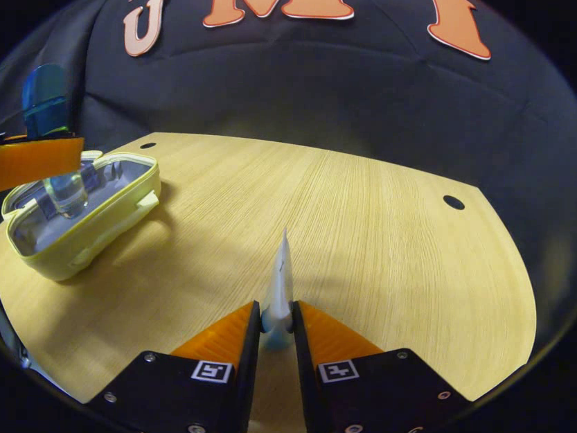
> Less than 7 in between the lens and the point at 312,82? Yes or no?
No.
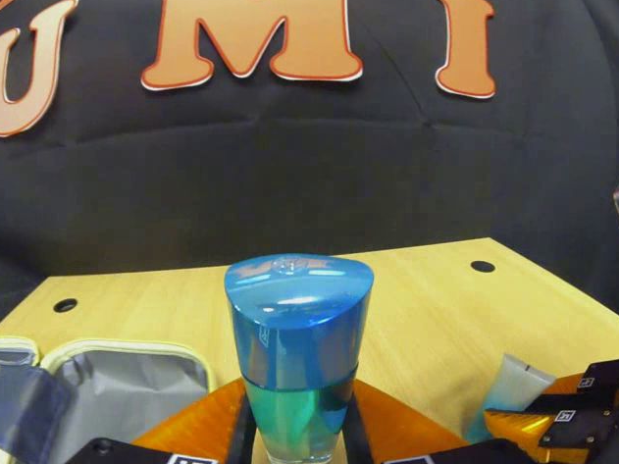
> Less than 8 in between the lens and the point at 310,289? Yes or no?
Yes.
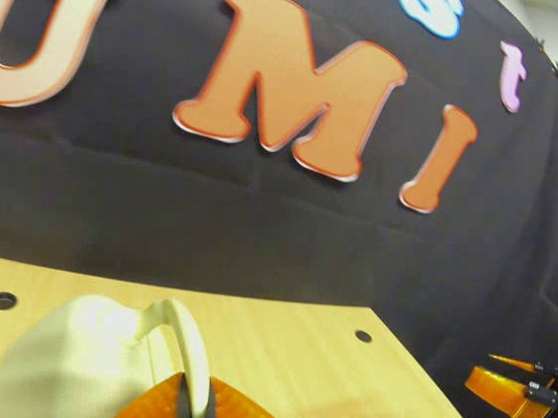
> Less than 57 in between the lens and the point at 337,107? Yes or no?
Yes.
